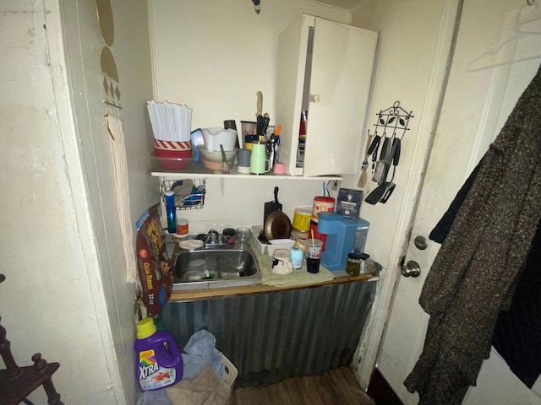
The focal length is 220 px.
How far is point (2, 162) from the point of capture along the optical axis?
1.53ft

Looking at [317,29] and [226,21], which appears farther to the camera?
[226,21]

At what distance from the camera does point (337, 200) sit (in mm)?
1386

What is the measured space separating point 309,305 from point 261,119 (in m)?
1.10

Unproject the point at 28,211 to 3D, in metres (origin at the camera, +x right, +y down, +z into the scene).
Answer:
(-0.57, 0.02, 0.50)

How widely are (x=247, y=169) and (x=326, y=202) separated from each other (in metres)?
0.58

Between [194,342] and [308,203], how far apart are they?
1.13 meters

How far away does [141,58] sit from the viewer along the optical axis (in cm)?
100

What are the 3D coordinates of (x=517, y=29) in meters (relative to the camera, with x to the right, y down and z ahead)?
(0.80, -0.56, 0.69)

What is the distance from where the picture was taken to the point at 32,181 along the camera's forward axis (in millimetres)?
490

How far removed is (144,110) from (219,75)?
50 centimetres

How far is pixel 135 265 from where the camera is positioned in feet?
2.65

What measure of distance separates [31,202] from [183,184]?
858mm

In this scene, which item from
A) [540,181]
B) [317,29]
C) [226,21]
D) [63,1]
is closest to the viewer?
[63,1]

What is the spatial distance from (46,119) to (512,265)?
1.22m

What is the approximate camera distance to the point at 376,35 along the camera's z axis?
113 centimetres

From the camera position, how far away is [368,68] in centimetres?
115

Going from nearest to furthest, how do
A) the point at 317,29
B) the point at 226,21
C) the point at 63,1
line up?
the point at 63,1
the point at 317,29
the point at 226,21

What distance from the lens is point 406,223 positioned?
1.06 m

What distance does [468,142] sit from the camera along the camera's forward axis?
2.69 feet

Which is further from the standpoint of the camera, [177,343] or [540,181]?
[177,343]

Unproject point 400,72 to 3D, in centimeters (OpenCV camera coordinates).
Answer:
(64, -65, 107)

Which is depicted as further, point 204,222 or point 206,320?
point 204,222
